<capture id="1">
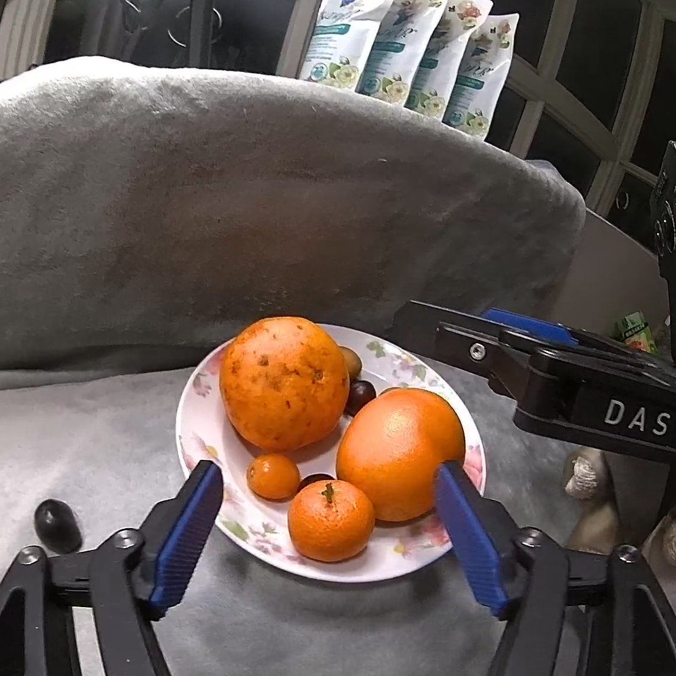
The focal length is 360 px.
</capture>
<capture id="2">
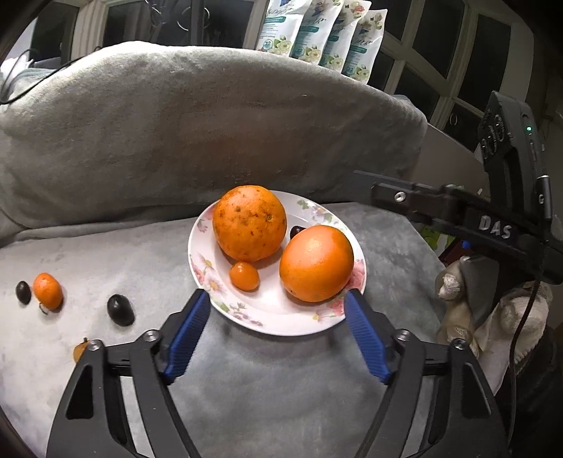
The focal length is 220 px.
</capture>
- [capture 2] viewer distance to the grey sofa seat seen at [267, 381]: 14 centimeters
